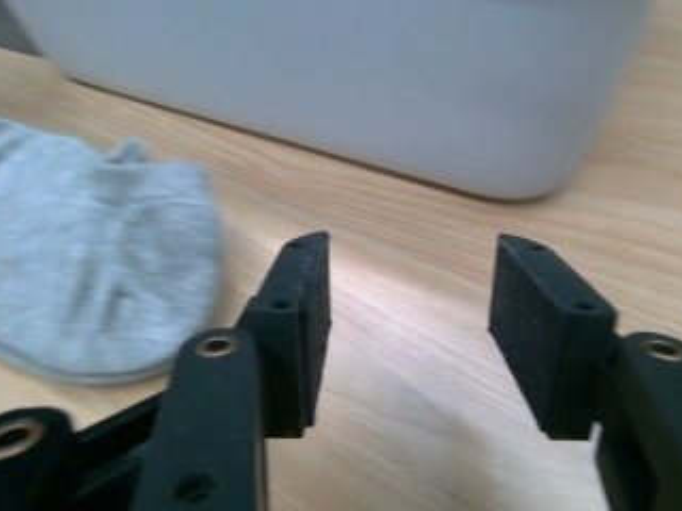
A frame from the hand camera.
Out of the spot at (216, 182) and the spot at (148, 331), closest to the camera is the spot at (148, 331).
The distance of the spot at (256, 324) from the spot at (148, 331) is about 0.084 metres.
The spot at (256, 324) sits 0.075 metres from the camera.
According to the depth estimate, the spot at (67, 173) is 0.192 metres from the camera.
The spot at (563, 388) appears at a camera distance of 0.072 metres.
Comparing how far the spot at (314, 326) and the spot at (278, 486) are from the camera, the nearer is the spot at (314, 326).
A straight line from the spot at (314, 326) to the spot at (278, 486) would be 0.056 metres long.
